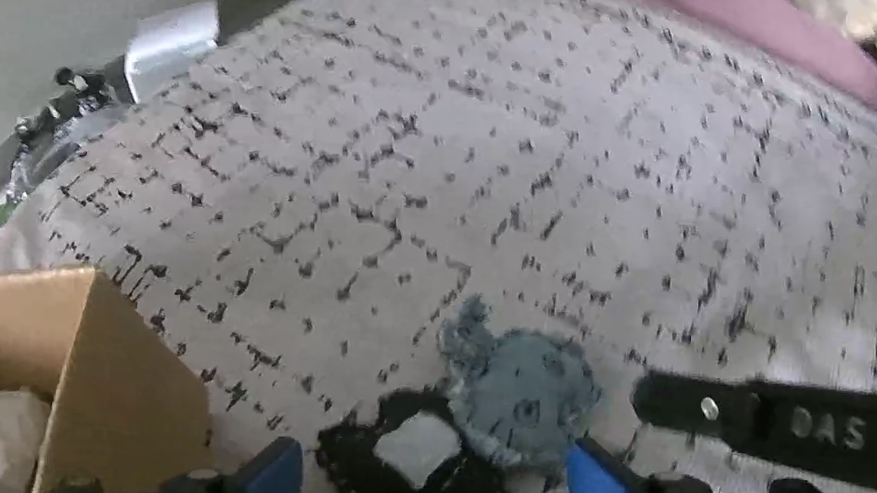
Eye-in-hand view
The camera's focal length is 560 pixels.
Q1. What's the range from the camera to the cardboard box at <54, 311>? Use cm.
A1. 14.5

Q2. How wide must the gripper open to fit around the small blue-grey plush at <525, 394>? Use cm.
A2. 5.7

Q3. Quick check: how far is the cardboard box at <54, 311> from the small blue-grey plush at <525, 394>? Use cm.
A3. 16.1

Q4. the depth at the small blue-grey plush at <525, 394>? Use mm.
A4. 198

